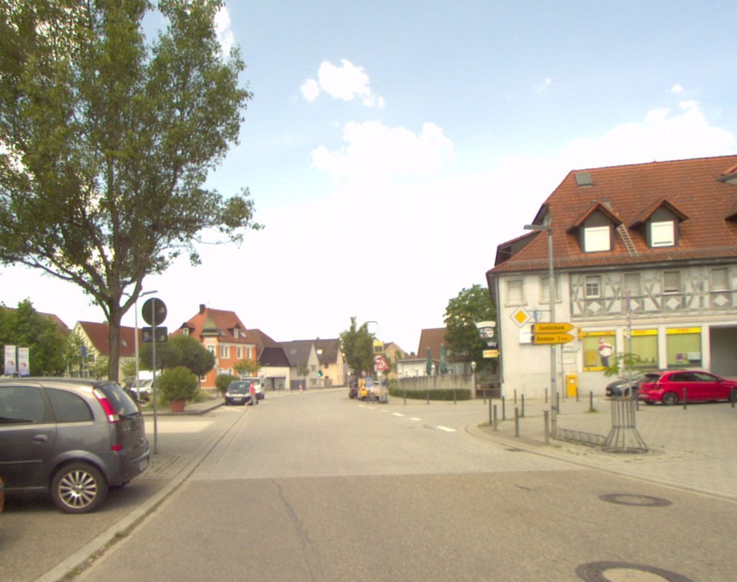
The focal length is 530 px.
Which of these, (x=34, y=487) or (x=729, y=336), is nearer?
(x=34, y=487)

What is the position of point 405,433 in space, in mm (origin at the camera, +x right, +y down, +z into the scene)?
(1016, 4192, 15351)

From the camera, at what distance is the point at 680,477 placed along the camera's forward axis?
27.8 feet

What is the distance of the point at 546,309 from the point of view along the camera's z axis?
31.8 metres

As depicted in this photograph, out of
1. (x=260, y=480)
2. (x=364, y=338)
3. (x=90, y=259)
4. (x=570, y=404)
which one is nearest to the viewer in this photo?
(x=260, y=480)

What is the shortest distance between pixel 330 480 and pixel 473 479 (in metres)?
2.30

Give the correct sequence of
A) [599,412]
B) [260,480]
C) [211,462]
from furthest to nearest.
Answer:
[599,412] > [211,462] > [260,480]

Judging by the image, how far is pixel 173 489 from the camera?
7.56 m

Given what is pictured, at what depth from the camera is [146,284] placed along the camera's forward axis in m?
10.4

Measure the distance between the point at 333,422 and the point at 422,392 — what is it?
61.5ft

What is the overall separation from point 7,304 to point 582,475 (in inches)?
3083

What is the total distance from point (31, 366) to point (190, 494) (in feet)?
187

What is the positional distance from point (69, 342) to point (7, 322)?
1064 cm

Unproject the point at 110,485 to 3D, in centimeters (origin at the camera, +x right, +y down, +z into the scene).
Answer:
(-302, 224, 559)

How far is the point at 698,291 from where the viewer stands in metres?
31.6

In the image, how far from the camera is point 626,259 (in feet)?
105

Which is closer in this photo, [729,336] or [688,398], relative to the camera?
[688,398]

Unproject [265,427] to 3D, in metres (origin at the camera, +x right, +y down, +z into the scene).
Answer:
(-3.66, 4.74, 17.73)

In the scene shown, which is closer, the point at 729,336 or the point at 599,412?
the point at 599,412

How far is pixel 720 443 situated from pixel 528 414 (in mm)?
9130

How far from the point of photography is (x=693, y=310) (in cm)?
3143

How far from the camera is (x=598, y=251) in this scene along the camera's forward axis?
33048 millimetres

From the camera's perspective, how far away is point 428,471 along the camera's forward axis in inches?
361
